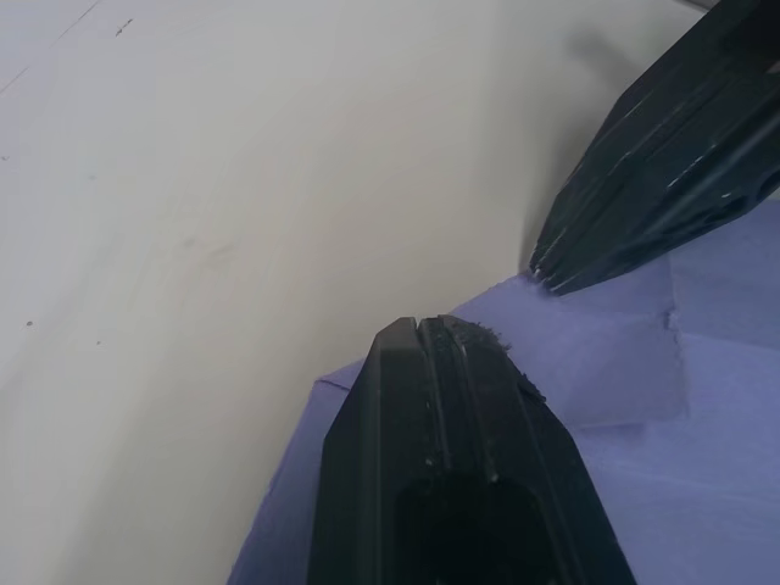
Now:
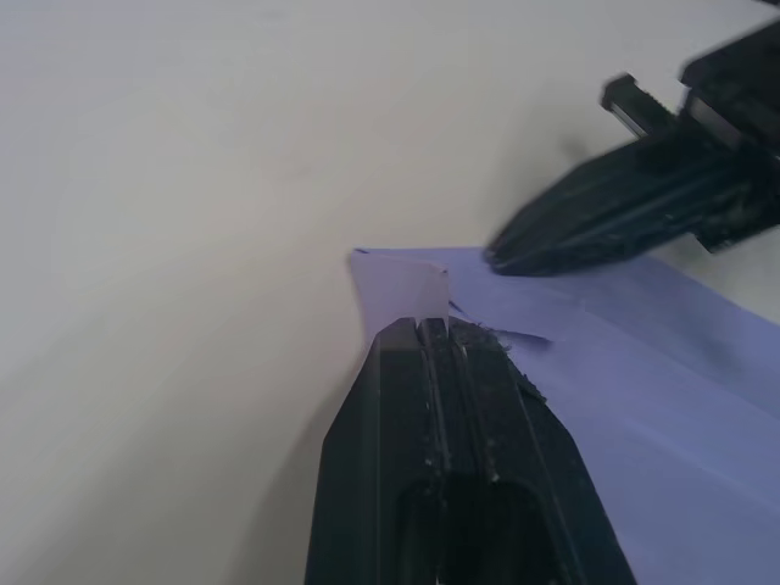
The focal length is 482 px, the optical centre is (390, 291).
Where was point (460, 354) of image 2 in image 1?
on the gripper
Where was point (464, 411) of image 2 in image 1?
on the gripper
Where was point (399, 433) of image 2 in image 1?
on the gripper
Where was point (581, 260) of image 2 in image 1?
moved
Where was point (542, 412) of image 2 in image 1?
on the gripper
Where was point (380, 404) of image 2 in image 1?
on the gripper
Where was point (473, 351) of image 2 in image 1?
on the gripper
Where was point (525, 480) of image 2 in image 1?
on the gripper
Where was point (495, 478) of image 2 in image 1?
on the gripper
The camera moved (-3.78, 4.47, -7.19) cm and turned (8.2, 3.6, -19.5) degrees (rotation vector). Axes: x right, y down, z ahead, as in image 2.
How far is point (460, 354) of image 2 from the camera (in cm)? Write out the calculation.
Same point in image 1: it moves with the camera, so can't triangulate
Estimated depth ≈ 7.2 cm
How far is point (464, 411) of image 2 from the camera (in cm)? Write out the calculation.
Same point in image 1: it moves with the camera, so can't triangulate
Estimated depth ≈ 6.3 cm
